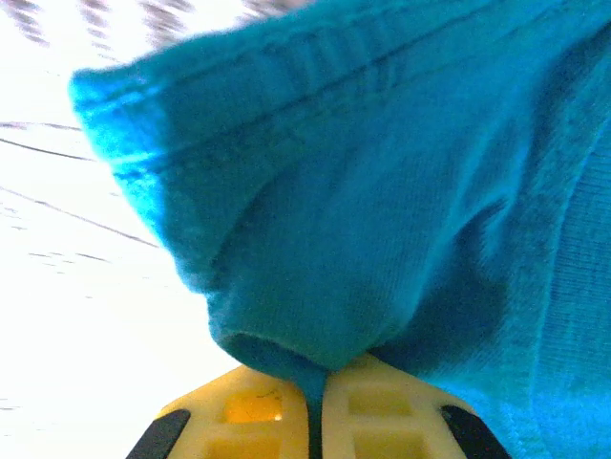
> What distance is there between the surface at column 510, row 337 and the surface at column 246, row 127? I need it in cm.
7.8 cm
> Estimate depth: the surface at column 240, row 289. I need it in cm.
7.9 cm
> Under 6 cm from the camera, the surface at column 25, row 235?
No
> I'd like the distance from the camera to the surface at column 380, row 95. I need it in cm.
7.6 cm
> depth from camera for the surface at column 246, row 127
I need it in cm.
7.4 cm
